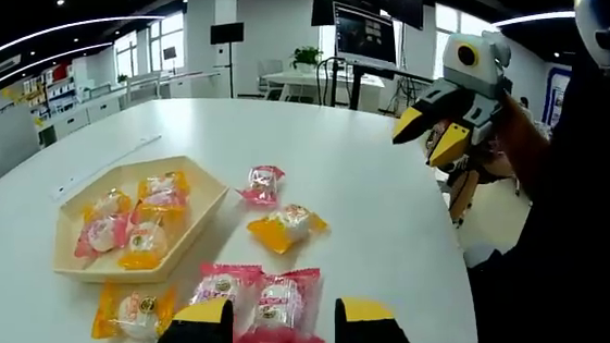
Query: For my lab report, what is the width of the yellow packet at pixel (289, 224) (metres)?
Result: Approximately 0.034 m.
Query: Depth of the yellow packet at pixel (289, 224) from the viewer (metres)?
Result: Depth: 0.198 m.
